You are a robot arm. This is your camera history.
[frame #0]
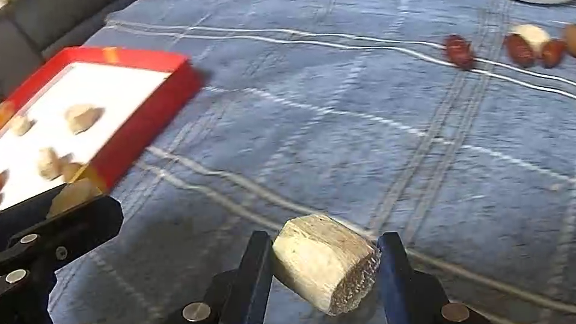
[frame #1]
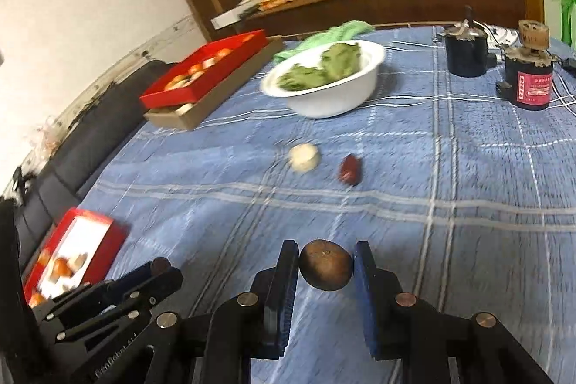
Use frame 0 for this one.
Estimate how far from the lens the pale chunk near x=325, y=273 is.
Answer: 4.2 inches
